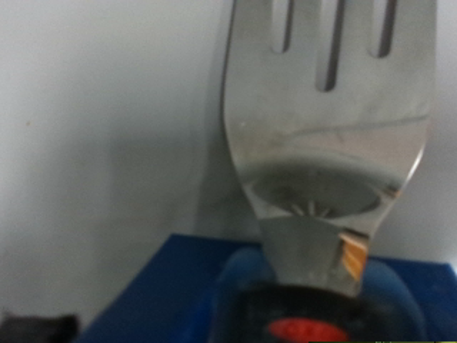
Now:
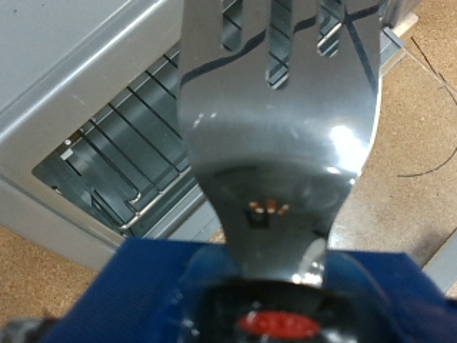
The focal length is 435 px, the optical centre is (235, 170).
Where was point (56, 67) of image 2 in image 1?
out of view
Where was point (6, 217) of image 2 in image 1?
out of view
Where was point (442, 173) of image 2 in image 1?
out of view
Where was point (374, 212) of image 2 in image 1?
out of view
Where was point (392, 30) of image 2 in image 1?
out of view
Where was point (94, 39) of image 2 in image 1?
out of view
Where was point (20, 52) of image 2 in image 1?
out of view
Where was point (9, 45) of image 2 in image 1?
out of view
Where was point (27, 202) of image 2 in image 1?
out of view
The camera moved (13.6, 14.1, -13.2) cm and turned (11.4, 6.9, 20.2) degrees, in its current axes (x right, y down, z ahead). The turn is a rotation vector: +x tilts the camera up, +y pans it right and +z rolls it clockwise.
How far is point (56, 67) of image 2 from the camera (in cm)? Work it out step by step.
Match in image 1: out of view, so can't triangulate
Depth ≈ 19.5 cm
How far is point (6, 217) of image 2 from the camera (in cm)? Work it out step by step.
Match in image 1: out of view, so can't triangulate
Depth ≈ 20.2 cm
